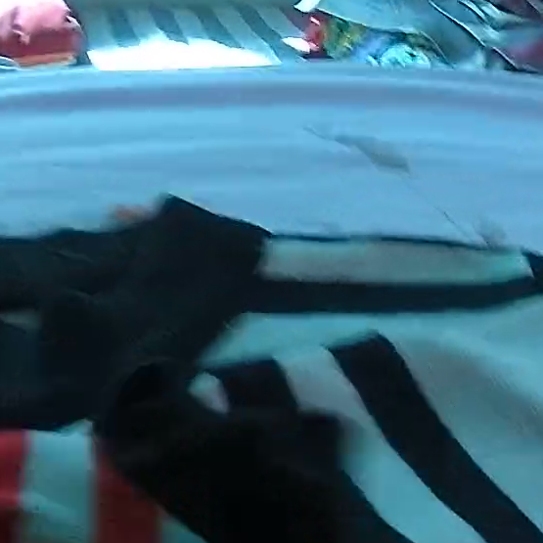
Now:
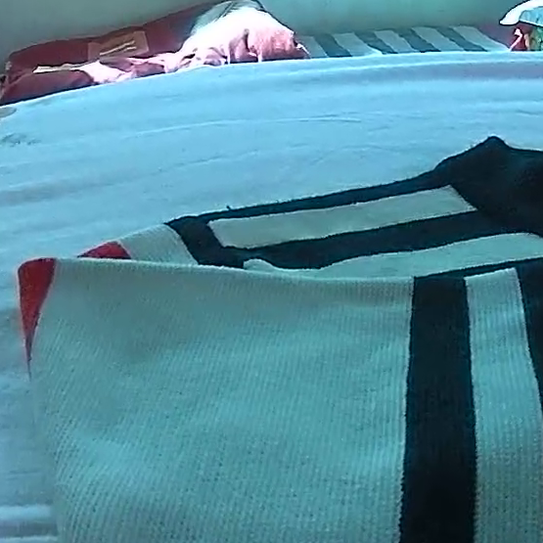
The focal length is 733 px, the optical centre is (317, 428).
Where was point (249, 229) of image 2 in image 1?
out of view
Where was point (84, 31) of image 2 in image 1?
out of view
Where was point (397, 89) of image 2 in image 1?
out of view
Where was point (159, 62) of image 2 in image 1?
out of view
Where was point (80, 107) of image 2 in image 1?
out of view
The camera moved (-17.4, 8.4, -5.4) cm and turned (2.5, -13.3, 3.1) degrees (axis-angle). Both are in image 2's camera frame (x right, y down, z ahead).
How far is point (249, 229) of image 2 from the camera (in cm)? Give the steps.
Match in image 1: out of view, so can't triangulate
Depth by eye ~ 28.3 cm
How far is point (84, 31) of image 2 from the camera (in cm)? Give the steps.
Match in image 1: out of view, so can't triangulate
Depth by eye ~ 153.4 cm
